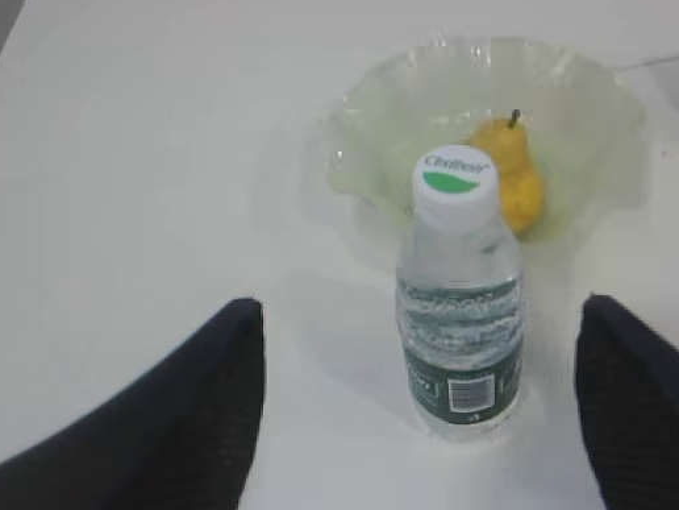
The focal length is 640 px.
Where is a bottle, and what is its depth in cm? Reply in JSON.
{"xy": [457, 295], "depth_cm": 25.9}
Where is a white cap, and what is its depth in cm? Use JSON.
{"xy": [454, 177], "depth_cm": 23.5}
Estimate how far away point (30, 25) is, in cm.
70.4
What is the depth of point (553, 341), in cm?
38.2
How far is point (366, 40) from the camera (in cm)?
63.0
